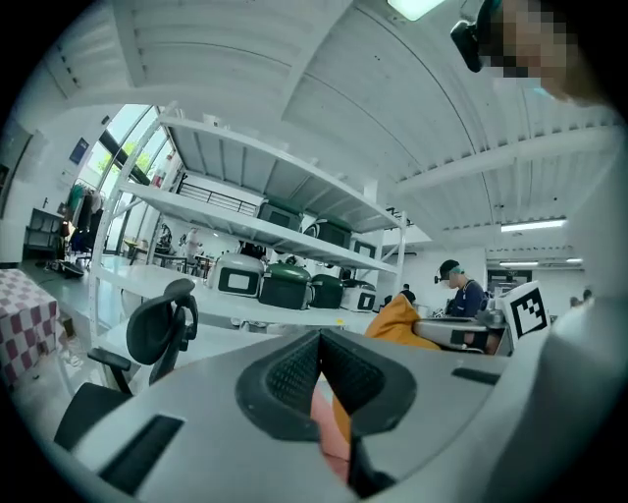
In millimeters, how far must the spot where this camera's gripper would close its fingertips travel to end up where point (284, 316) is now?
669

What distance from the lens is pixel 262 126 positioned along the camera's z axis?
1248mm

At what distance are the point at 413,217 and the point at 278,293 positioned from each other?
8.394 feet

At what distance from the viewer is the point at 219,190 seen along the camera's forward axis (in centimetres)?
477.0

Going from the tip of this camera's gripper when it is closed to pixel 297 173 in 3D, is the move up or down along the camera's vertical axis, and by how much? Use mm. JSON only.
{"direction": "up", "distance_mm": 552}

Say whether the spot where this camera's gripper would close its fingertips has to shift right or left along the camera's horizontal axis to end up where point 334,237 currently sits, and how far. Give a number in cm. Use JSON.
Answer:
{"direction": "right", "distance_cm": 11.5}

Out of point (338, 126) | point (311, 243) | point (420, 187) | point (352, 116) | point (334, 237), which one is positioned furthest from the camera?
point (420, 187)

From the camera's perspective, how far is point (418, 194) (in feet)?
6.628

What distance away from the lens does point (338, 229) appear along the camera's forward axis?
3.252 feet

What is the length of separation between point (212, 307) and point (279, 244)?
617 millimetres

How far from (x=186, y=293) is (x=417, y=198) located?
2924 mm

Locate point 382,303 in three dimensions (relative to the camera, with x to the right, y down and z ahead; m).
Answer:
(2.193, 1.688, 4.498)

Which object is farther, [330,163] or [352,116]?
[330,163]

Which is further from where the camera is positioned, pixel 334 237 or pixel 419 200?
pixel 419 200

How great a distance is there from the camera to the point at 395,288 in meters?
1.150

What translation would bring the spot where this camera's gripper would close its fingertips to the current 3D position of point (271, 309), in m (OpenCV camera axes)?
(-0.237, 0.248, 0.612)

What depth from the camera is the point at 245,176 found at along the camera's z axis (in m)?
0.999

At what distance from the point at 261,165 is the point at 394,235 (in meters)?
3.807

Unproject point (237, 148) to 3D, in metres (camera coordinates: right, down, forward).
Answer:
(-0.456, -0.607, 0.710)

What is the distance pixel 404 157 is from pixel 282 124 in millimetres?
1478

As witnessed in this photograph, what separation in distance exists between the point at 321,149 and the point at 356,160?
1.527 feet

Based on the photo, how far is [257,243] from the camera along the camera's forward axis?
47.51 inches

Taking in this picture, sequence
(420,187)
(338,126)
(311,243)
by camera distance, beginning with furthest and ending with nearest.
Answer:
(420,187), (338,126), (311,243)

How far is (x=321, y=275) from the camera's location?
3.547 ft

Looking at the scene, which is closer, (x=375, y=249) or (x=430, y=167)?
(x=375, y=249)

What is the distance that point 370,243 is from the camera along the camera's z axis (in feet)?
4.059

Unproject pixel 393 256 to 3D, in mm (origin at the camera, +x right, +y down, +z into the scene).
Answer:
(2509, 161, 4418)
